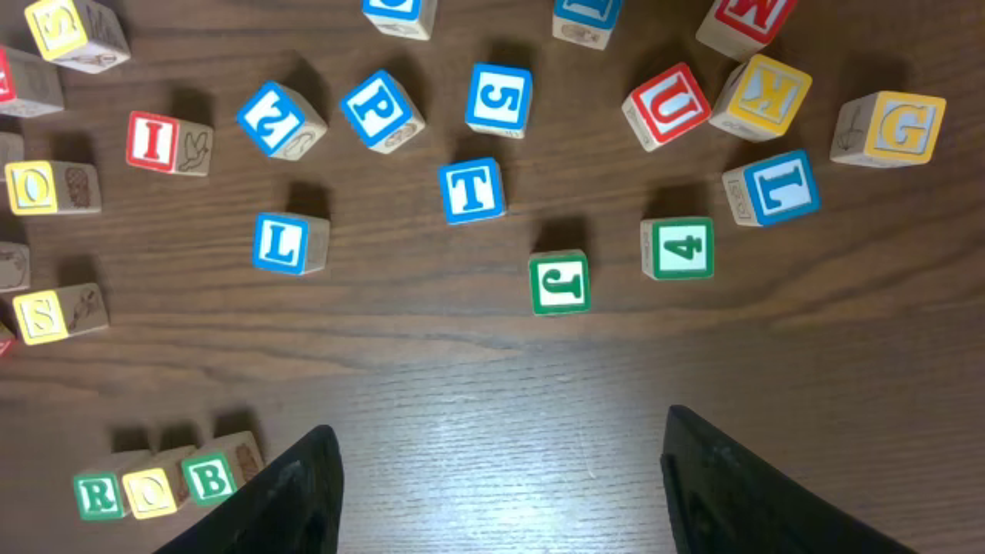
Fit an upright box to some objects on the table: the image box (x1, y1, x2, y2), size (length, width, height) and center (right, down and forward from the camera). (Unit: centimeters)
yellow letter block: [831, 92, 947, 168], [3.5, 3.4, 3.0], [19.2, -7.0, 24.9] cm
blue letter block: [723, 151, 820, 226], [3.6, 3.1, 3.1], [14.0, -4.4, 25.7] cm
green letter block: [640, 217, 714, 280], [3.2, 3.0, 3.0], [9.6, -1.6, 26.5] cm
blue letter block: [342, 71, 425, 154], [3.2, 3.2, 3.1], [-5.7, -8.8, 27.1] cm
blue letter block: [237, 82, 328, 162], [3.5, 3.5, 3.1], [-11.3, -8.6, 27.7] cm
blue letter block: [254, 214, 329, 275], [3.4, 3.3, 3.0], [-11.2, -2.0, 28.6] cm
red letter block: [126, 112, 214, 175], [3.1, 3.0, 3.1], [-18.5, -7.6, 28.6] cm
yellow letter block: [5, 162, 102, 215], [3.4, 2.9, 3.0], [-26.2, -5.3, 29.7] cm
yellow letter block: [14, 283, 108, 346], [3.2, 3.0, 3.0], [-26.7, 2.3, 30.7] cm

